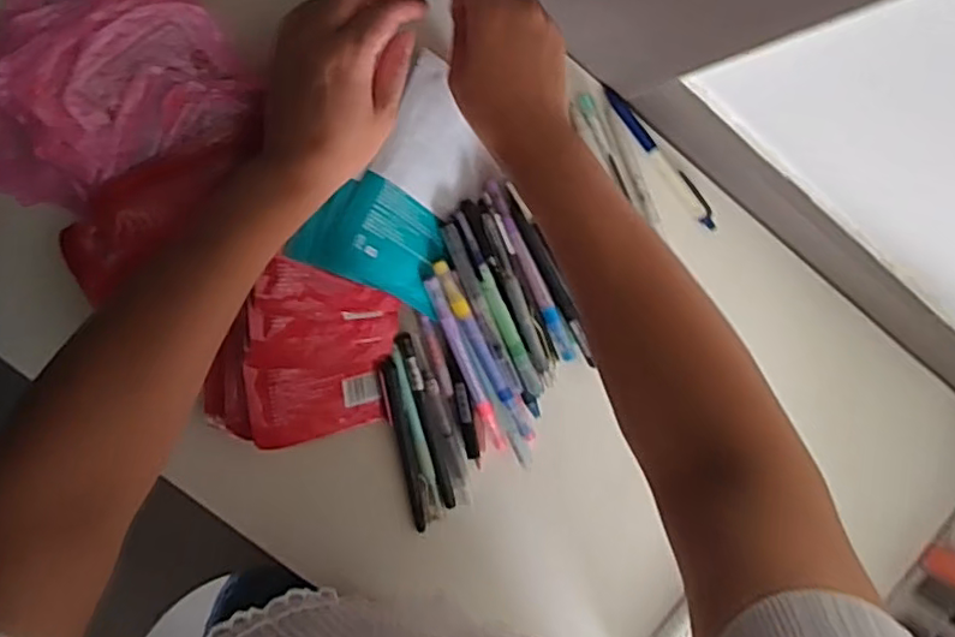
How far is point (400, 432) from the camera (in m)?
0.54
